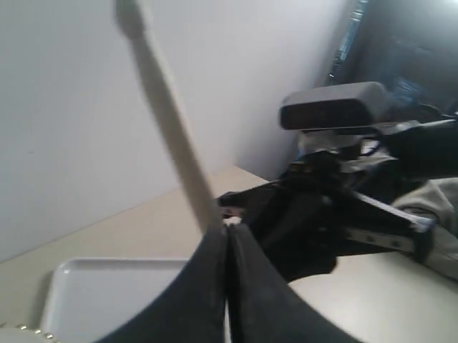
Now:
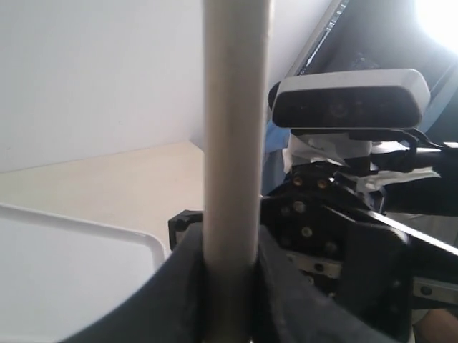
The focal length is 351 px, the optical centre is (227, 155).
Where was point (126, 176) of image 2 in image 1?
[184, 210]
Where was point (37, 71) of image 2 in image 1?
[93, 138]
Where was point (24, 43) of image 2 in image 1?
[78, 119]
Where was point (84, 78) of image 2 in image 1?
[131, 134]
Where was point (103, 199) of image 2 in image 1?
[168, 236]
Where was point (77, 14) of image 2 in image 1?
[115, 84]
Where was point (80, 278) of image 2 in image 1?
hidden
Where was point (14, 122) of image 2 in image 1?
[83, 185]
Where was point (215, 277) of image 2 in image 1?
moved
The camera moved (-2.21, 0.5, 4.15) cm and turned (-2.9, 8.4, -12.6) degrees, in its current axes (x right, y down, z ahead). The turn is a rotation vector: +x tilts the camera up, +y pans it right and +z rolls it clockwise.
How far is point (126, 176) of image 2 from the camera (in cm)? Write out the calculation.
Match in image 1: (184, 210)
Lens distortion: small
Corrected for the turn = (184, 210) rotated by (2.9, -8.4, 12.6) degrees = (122, 177)
Disparity in x = 122 − 126 = -4 px, too small to triangulate
Estimated depth ≈ 69.9 cm
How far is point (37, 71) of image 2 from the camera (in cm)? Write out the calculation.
Match in image 1: (93, 138)
Lens distortion: small
Corrected for the turn = (93, 138) rotated by (2.9, -8.4, 12.6) degrees = (39, 81)
Disparity in y = 81 − 71 = 10 px
Pixels from centre = 81 − 155 = -74 px
Depth = (focal length × move down − pixels from centre × move ahead) / disparity = (351 × 0.5 − (-74) × 4.15) / 10 = (175.5 − (-307.1)) / 10 = 482.6 / 10 = 48.3 cm
